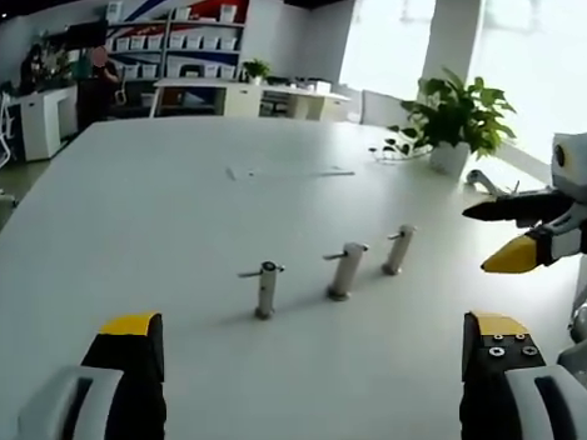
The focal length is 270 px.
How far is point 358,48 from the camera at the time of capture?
11.805ft

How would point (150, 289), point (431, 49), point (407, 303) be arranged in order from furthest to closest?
1. point (431, 49)
2. point (407, 303)
3. point (150, 289)

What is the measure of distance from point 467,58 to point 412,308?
2811mm

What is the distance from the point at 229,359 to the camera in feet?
0.639

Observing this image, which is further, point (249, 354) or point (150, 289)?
point (150, 289)

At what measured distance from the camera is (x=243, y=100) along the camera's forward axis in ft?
8.743

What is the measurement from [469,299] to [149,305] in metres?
0.377

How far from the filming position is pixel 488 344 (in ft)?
0.221

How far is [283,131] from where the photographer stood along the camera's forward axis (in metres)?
0.883

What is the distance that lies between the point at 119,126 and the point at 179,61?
4469mm

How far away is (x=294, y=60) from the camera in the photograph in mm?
5001

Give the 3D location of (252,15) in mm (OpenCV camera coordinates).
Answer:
(-907, -4110, 4147)

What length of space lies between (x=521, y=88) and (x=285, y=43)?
4.701 metres

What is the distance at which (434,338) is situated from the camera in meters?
0.232

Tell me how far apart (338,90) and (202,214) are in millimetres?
4542

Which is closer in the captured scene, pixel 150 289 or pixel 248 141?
pixel 150 289

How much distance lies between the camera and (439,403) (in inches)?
6.48

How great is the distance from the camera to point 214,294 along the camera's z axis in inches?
9.96

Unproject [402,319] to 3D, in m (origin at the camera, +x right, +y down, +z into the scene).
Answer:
(0.115, 0.109, 0.253)

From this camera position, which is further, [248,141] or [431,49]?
[431,49]

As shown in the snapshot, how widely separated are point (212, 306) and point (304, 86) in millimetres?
3993

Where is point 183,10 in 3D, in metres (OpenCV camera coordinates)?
(-2.145, -3.836, 3.464)

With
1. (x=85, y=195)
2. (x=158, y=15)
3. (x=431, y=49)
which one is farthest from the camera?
(x=158, y=15)
